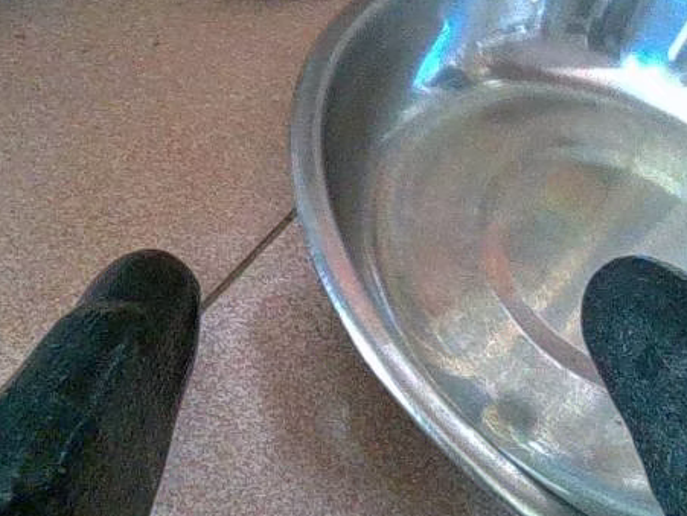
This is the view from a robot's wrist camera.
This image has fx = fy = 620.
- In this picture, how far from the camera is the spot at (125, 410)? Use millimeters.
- The depth is 69 mm.
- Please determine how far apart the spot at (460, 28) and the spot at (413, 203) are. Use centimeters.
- 5.8 cm or so.
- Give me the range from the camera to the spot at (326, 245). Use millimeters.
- It's 98 mm away.
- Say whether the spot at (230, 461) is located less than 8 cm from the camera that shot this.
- No
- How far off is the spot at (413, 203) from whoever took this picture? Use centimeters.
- Estimated at 14.6 cm.
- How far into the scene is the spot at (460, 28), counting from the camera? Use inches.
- It's 6.7 in away.
